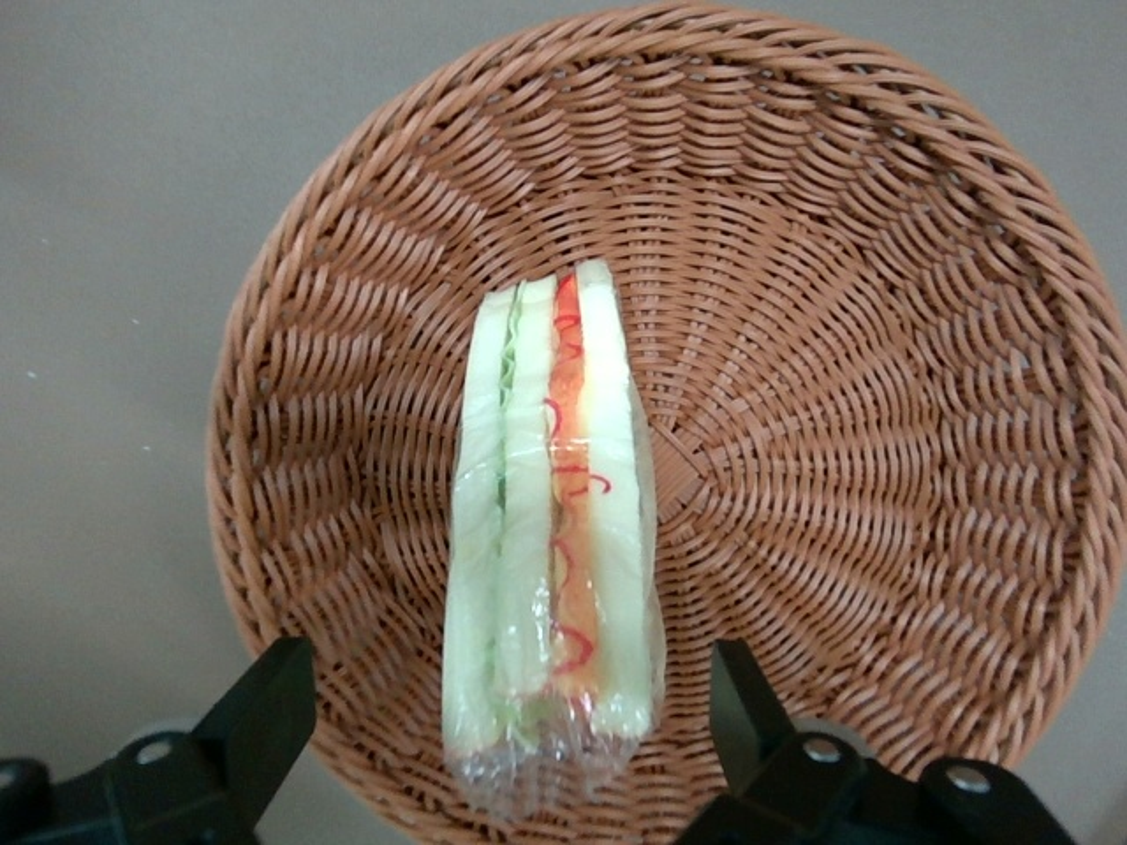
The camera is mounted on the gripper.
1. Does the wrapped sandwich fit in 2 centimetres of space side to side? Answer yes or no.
no
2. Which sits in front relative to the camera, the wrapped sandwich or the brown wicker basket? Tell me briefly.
The wrapped sandwich, I think.
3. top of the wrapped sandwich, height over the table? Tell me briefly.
Its top is 12.8 centimetres up.
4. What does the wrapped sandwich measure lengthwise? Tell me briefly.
Somewhere around 14.6 centimetres.
